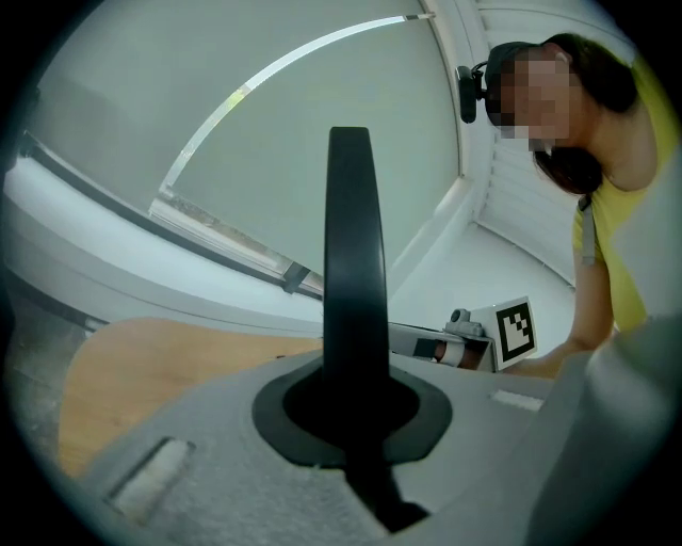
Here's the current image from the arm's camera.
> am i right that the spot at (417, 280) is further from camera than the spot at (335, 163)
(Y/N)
Y
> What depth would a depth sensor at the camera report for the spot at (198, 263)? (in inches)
23.3 inches
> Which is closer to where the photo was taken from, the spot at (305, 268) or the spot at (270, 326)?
the spot at (270, 326)
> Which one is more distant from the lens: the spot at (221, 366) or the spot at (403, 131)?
the spot at (403, 131)
